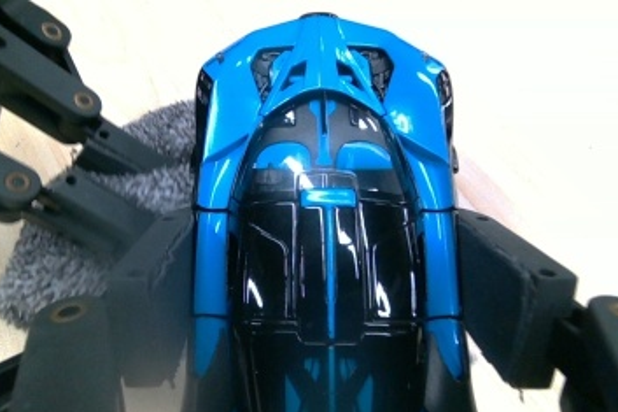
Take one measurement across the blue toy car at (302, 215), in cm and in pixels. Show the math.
Actual span ≈ 5.4 cm
Edges: (196, 215), (454, 215)
Span in the image = 454 - 196 = 258 px
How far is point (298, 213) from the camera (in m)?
0.075
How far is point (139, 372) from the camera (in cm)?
6.4
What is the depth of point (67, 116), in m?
0.109
